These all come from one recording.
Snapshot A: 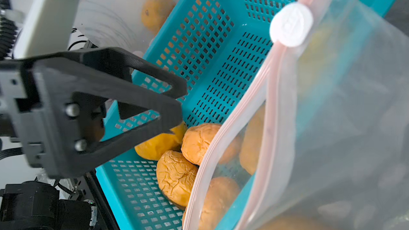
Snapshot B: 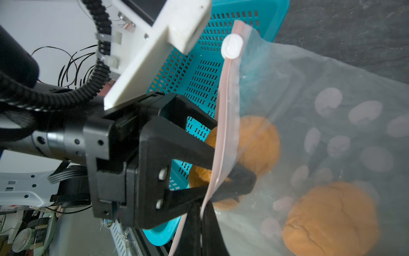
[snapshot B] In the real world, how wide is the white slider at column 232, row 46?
14 millimetres
